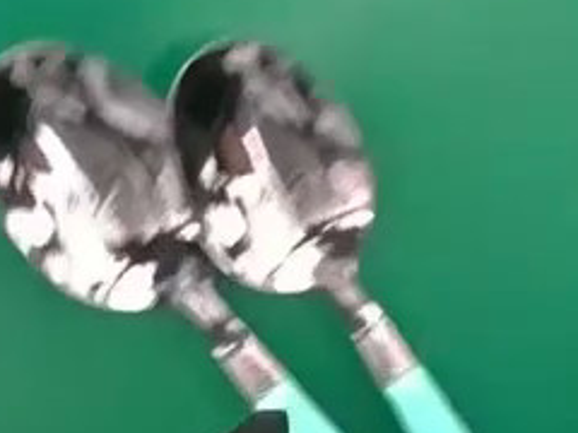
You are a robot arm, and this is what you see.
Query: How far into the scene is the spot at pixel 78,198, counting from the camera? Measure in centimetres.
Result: 14.7 cm from the camera.
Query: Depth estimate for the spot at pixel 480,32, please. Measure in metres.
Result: It's 0.173 m away.
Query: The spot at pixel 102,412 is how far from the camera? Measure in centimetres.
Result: The camera is 17.5 cm from the spot at pixel 102,412.
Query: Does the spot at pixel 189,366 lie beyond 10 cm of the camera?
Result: yes
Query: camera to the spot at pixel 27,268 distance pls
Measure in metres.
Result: It's about 0.165 m away.
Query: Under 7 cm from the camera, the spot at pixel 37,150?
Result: no
